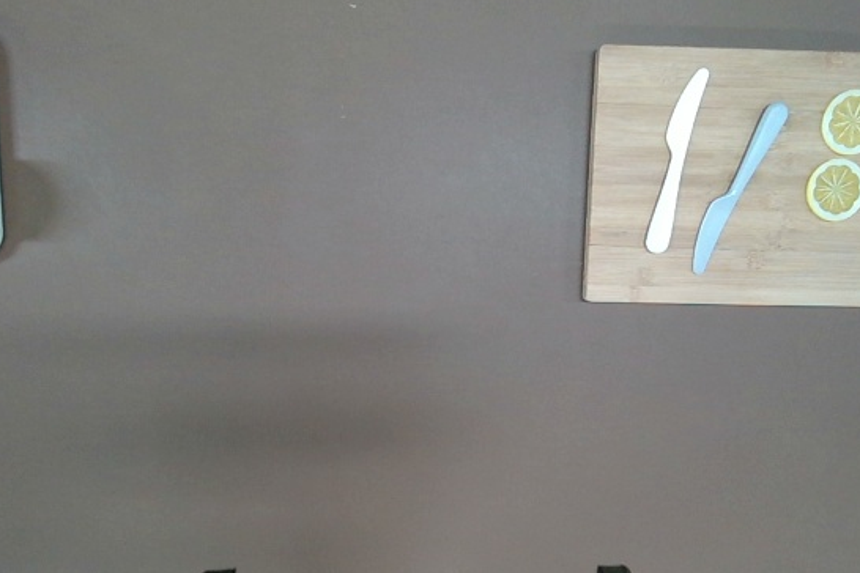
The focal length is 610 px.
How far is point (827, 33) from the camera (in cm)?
57.4
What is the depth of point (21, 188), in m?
0.58
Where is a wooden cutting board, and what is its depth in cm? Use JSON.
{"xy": [780, 257], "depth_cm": 60.1}
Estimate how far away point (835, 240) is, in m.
0.60
